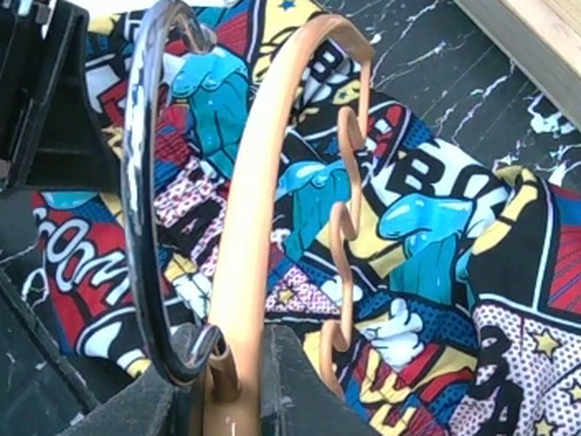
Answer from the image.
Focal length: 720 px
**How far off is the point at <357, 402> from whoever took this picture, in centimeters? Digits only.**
33.9

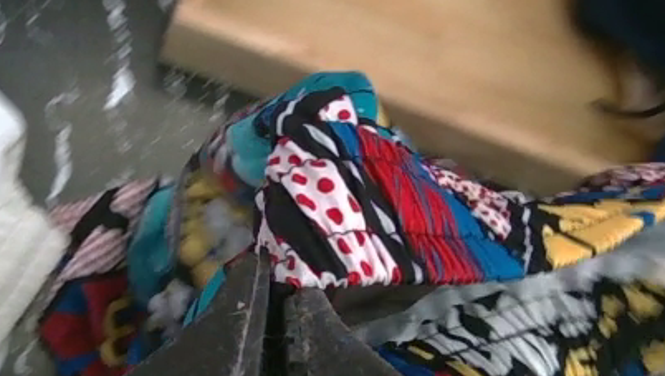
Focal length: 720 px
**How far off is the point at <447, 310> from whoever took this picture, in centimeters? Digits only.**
19.9

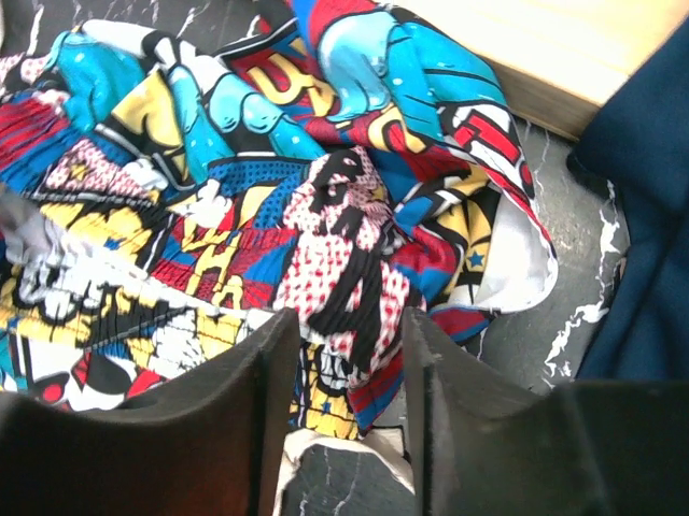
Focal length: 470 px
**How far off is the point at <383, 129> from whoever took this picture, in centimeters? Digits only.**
21.3

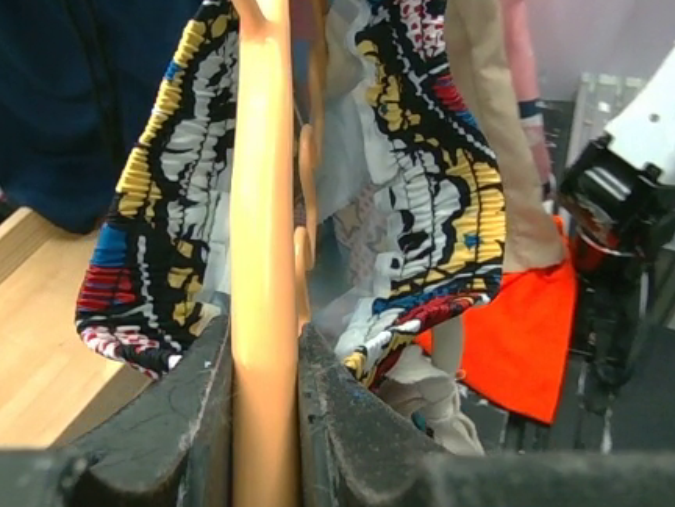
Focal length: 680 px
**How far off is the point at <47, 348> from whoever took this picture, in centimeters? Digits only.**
63.6

